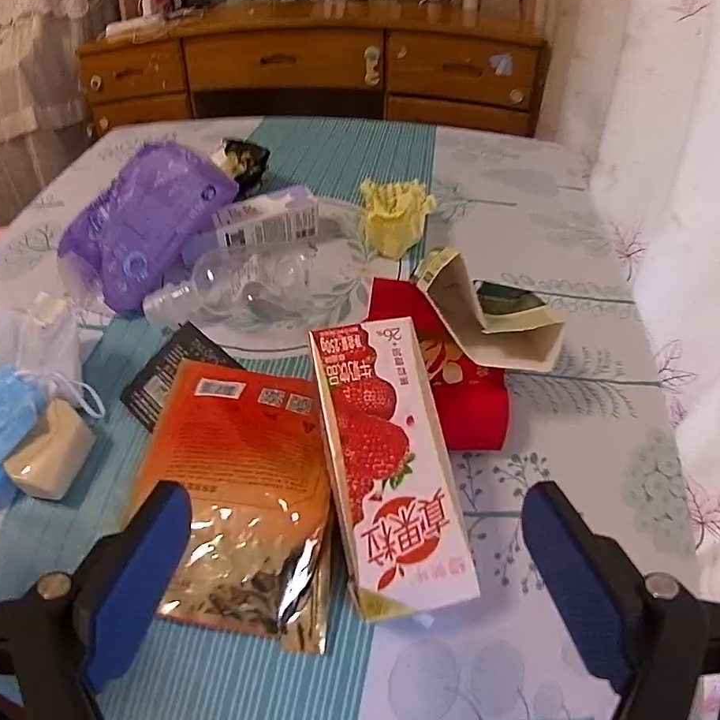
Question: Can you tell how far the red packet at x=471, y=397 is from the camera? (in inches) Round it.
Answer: 10

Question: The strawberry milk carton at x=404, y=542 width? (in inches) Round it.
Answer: 2

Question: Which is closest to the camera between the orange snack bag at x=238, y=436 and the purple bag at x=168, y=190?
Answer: orange snack bag

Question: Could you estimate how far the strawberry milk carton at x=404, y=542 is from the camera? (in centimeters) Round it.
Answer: 19

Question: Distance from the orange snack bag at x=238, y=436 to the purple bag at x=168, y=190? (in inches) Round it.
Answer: 8

